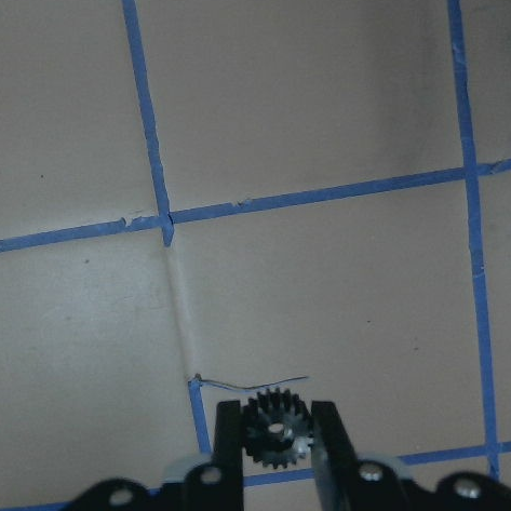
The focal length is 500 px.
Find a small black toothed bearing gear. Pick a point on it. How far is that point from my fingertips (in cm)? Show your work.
Where the fingertips would meet: at (275, 432), depth ≈ 16.0 cm
Small black toothed bearing gear: at (276, 418), depth ≈ 14.8 cm
Ahead = object depth − fingertip depth = 14.8 − 16.0 = -1.2 cm
Right of the fingertips ≈ -0.1 cm
Down from the fingertips ≈ -0.9 cm
Distance = √(ahead² + right² + down²) = √((-1.2)² + (-0.1)² + (-0.9)²) = 1.5 cm
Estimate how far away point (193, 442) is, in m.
0.438
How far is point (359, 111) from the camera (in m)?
0.392
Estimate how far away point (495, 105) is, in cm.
39.0
